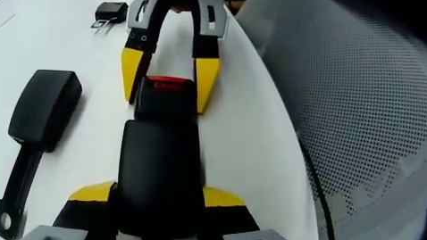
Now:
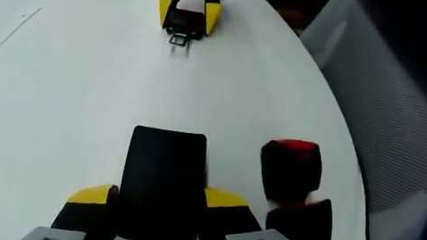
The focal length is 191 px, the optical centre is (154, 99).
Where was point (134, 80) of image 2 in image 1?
[69, 46]
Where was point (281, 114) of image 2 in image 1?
hidden
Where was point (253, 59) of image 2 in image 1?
[178, 25]
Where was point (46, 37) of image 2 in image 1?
[17, 28]
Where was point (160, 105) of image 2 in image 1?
[82, 58]
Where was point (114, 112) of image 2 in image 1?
[49, 65]
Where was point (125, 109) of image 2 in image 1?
[57, 62]
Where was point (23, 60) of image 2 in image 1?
out of view
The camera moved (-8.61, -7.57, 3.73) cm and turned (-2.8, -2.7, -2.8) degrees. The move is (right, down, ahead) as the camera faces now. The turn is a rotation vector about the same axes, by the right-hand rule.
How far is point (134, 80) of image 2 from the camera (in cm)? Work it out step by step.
Same point in image 1: (69, 46)
Lens distortion: too large to triangulate
Depth ≈ 21.8 cm
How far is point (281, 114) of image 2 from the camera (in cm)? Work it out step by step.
Same point in image 1: hidden, so can't triangulate
Depth ≈ 19.0 cm
